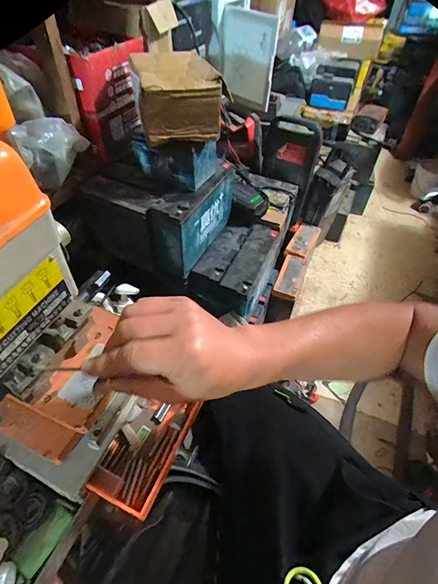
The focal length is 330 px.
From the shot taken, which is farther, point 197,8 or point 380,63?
point 380,63

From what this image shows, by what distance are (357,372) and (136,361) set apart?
241mm

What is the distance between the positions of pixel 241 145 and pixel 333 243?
0.55 m

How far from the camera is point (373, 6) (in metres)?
1.22

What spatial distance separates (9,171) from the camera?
0.625 ft

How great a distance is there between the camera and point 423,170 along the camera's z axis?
1.49 metres

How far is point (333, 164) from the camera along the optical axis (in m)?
1.05

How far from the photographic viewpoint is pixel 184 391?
239 mm

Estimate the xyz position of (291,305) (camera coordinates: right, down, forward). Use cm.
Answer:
(23.4, 4.2, 106.9)

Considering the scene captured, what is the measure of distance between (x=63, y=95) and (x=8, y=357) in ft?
1.92

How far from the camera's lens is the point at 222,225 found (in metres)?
0.87

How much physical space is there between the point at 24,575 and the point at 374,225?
1.55 meters

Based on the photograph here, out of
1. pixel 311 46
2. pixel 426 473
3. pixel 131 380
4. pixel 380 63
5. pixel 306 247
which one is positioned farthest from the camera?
pixel 380 63

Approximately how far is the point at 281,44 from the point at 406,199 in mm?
849

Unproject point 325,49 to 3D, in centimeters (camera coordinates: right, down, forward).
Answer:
(40.6, -92.3, 125.5)

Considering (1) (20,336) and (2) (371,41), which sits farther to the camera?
(2) (371,41)

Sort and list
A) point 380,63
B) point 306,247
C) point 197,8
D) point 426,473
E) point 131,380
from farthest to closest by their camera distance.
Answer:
point 380,63
point 306,247
point 197,8
point 426,473
point 131,380

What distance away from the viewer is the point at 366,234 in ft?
4.54

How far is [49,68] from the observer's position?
23.17 inches

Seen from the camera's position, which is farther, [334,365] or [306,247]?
[306,247]

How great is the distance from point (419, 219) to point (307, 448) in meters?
1.34

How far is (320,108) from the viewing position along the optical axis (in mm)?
1198

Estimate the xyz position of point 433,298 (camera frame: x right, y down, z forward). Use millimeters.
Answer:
(797, 25, 1227)
